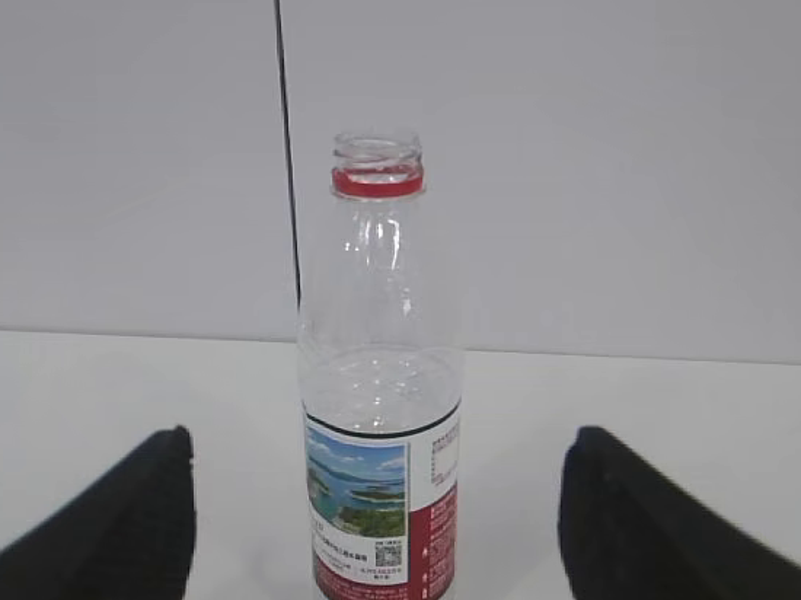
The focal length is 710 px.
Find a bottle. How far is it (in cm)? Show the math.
Position in the image: (380, 360)
Edge pixels: (303, 399), (459, 399)
Size in pixels = 459 - 303 = 156 px
Physical size ≈ 5.7 cm
Depth = focal length * physical size / size in pixels = 710 * 5.7 / 156 = 25.9 cm
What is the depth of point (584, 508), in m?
0.10
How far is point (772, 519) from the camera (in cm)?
38.3
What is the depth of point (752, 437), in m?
0.45
